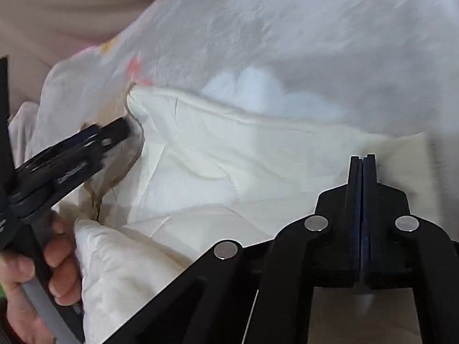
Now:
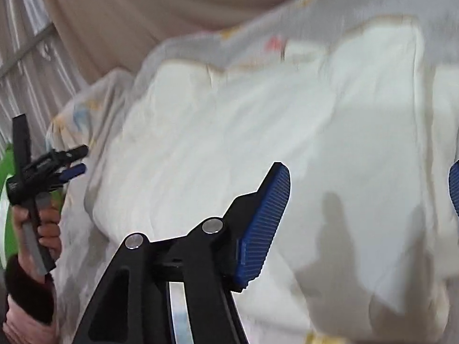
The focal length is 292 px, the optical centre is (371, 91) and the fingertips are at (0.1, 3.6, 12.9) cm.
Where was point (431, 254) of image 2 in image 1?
out of view
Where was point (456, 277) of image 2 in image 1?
out of view
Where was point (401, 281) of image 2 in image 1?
out of view
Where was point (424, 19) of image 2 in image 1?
[337, 0]
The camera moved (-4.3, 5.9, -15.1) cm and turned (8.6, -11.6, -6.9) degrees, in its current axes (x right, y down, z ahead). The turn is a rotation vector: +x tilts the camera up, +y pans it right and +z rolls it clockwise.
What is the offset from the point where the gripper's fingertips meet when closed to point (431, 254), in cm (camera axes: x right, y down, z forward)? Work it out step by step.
Match in image 1: out of view, so can't triangulate
Depth by eye ≈ 14.8 cm
Right of the camera ≈ 3.5 cm
Down from the camera ≈ 9.4 cm
From the fingertips = (right, down, depth) − fingertips = (3.5, 9.4, 14.8) − (0.1, 3.6, 12.9) = (3.4, 5.8, 1.9) cm
Between the fingers? no
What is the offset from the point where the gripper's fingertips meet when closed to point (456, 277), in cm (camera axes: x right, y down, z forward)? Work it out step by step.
Match in image 1: out of view, so can't triangulate
Depth by eye ≈ 14.7 cm
Right of the camera ≈ 5.3 cm
Down from the camera ≈ 11.4 cm
From the fingertips = (right, down, depth) − fingertips = (5.3, 11.4, 14.7) − (0.1, 3.6, 12.9) = (5.2, 7.8, 1.8) cm
Between the fingers? no
